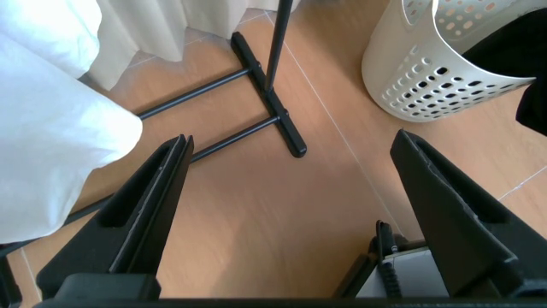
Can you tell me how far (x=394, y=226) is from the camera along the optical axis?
736 mm

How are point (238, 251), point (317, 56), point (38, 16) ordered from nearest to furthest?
point (38, 16) < point (238, 251) < point (317, 56)

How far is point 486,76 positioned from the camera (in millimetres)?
503

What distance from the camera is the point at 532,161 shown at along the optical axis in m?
0.831

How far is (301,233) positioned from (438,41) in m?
0.507

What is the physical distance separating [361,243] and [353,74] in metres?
0.484

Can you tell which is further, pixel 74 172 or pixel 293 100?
pixel 293 100

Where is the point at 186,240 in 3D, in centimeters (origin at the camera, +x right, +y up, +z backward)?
(-20.9, -21.1, -68.3)

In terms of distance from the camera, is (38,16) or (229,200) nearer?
(38,16)

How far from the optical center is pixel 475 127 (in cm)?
83.9

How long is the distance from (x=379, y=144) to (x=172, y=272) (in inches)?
25.08

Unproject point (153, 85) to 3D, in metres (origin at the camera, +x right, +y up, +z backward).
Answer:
(-0.327, 0.189, -0.767)

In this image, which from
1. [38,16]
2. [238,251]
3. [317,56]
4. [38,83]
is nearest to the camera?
[38,83]

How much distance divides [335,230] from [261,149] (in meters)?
0.285

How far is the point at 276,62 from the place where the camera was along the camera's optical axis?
616 millimetres

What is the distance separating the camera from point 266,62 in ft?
2.684

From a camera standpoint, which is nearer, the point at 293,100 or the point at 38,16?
the point at 38,16

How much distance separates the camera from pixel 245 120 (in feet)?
2.527

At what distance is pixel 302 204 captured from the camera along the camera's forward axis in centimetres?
72.9

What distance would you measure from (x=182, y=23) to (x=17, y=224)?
1.966 feet

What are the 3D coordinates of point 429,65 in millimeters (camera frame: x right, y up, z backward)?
(312, 176, -549)

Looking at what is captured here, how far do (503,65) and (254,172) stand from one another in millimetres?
607

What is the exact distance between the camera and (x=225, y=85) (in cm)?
78.9
